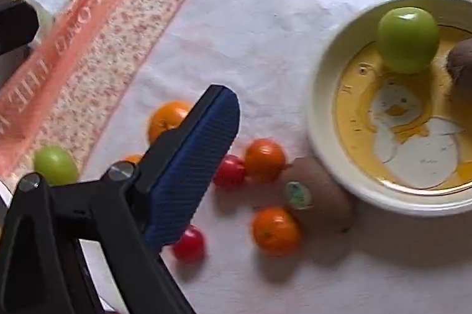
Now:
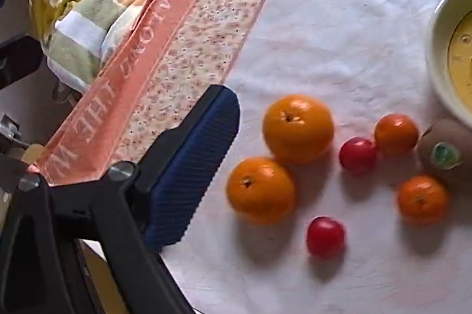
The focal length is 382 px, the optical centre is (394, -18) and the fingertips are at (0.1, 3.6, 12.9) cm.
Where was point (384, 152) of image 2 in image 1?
[251, 175]
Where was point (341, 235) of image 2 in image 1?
[201, 244]
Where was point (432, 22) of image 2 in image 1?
[324, 48]
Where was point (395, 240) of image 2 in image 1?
[251, 261]
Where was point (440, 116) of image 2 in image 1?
[307, 153]
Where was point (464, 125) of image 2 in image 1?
[326, 169]
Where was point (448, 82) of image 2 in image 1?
[329, 115]
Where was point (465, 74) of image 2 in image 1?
[351, 109]
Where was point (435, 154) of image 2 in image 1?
[288, 191]
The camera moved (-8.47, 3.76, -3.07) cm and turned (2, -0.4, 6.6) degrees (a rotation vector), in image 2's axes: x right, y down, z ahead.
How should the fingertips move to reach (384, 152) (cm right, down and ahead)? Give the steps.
Match in image 1: (251, 175)
Lens distortion: too large to triangulate
Estimated depth ≈ 28.3 cm
Right of the camera ≈ -0.8 cm
Down from the camera ≈ 13.5 cm
Offset = (right, down, depth) − fingertips = (-0.8, 13.5, 28.3) − (0.1, 3.6, 12.9) = (-0.9, 9.9, 15.4) cm
If I closed now, would that point be between the fingertips? no
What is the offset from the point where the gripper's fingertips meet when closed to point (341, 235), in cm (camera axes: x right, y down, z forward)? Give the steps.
Match in image 1: (201, 244)
Lens distortion: too large to triangulate
Estimated depth ≈ 23.7 cm
Right of the camera ≈ -3.9 cm
Down from the camera ≈ 18.9 cm
Offset = (right, down, depth) − fingertips = (-3.9, 18.9, 23.7) − (0.1, 3.6, 12.9) = (-4.0, 15.3, 10.8) cm
If I closed now, would that point be between the fingertips? no
